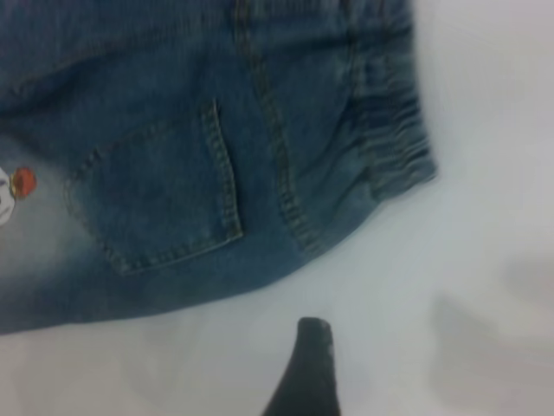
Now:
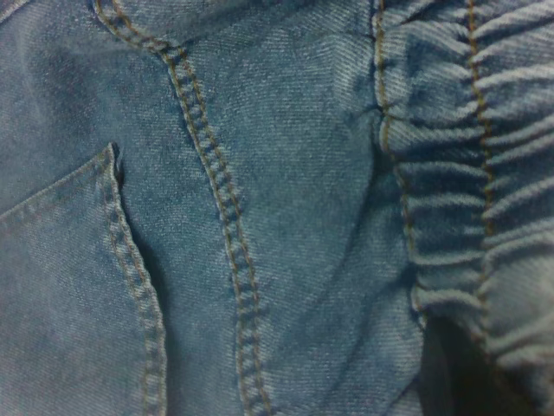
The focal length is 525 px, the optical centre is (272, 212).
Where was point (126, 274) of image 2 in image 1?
[216, 157]
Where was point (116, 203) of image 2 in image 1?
[216, 123]
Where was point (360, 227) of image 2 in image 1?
[337, 128]
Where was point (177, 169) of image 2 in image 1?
[249, 110]
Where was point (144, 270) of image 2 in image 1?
[226, 155]
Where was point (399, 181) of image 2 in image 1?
[355, 109]
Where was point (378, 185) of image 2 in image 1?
[346, 111]
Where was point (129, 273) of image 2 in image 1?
[218, 156]
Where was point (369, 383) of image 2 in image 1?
[336, 188]
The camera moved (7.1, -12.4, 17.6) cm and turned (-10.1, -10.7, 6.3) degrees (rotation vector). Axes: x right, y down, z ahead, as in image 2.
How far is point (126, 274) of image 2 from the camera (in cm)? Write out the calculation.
Match in image 1: (216, 157)
Lens distortion: small
Without the rotation = (216, 157) rotated by (10.1, 10.7, -6.3) degrees = (303, 62)
Shift in y = 62 − 274 = -212 px
Pixels from centre = 62 − 212 = -150 px
Depth = (focal length × move down − pixels from centre × move ahead) / shift = (525 × (-12.4) − (-150) × 17.6) / (-212) = (-6510 − (-2640)) / (-212) = -3870 / (-212) = 18.3 cm
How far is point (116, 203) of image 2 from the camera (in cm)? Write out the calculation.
Match in image 1: (216, 123)
Lens distortion: small
Without the rotation = (216, 123) rotated by (10.1, 10.7, -6.3) degrees = (299, 26)
Shift in x = 299 − 116 = 183 px
Pixels from centre = 299 − 272 = 27 px
Depth = (focal length × move right − pixels from centre × move ahead) / shift = (525 × 7.1 − 27 × 17.6) / 183 = (3727.5 − 475.2) / 183 = 3252.3 / 183 = 17.8 cm
